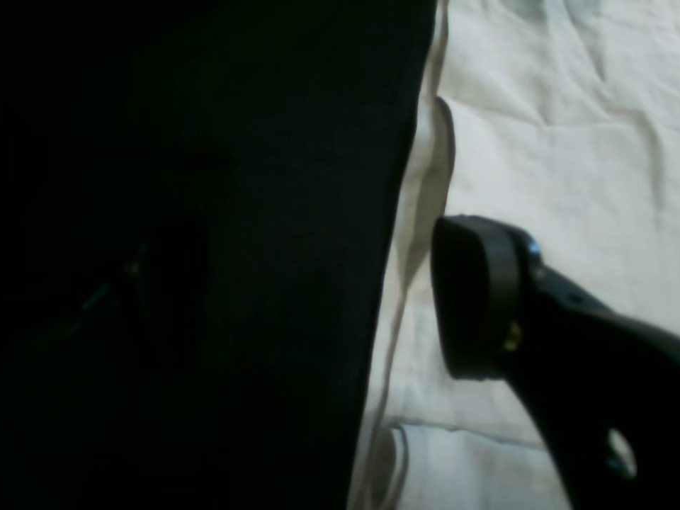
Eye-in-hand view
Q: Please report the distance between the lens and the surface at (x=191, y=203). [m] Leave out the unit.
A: 0.162
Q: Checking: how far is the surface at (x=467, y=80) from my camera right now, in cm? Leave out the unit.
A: 19.8
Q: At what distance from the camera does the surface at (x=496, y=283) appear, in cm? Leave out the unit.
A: 7.6
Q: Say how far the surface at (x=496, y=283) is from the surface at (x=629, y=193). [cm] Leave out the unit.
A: 17.0
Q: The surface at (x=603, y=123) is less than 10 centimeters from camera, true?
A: No.
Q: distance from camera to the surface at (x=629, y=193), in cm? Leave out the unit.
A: 19.7
